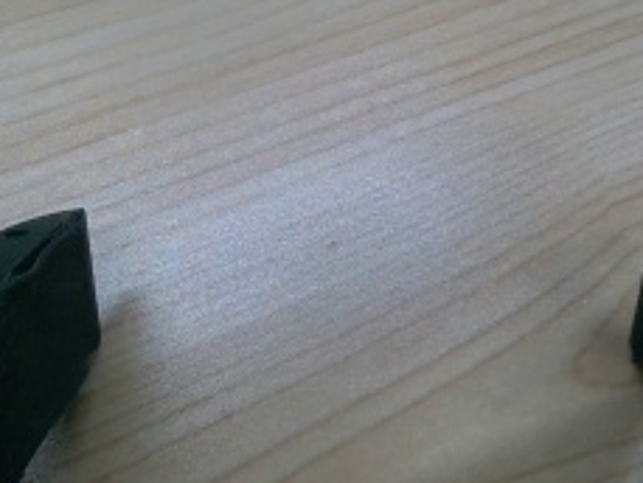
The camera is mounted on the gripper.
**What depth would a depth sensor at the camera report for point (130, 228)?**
About 4.4 inches

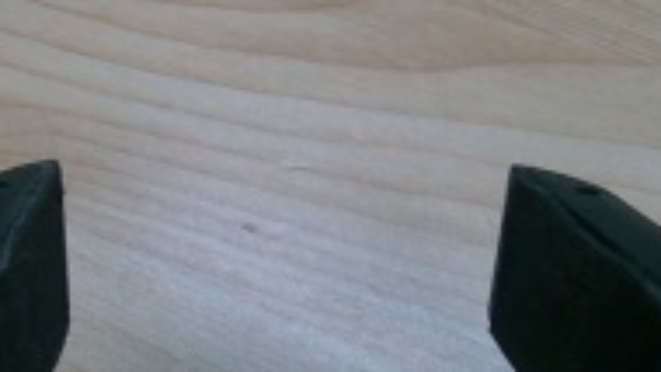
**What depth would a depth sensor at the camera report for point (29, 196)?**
About 3.3 inches

